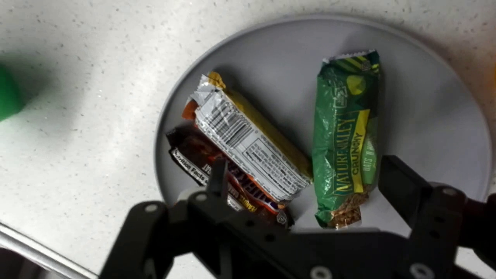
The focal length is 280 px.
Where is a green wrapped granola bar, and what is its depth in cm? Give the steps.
Position in the image: (343, 136)
Edges: (313, 138), (376, 139)
Size in pixels = √((376 - 313)² + (139 - 138)²) = 63 px
True size ≈ 4.1 cm
Distance from the camera = focal length · true size / size in pixels = 280 · 4.1 / 63 = 18.2 cm
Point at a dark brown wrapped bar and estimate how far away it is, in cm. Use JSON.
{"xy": [194, 145], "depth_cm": 22.2}
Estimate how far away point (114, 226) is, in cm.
31.6
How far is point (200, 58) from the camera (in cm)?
20.8
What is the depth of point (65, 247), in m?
0.346
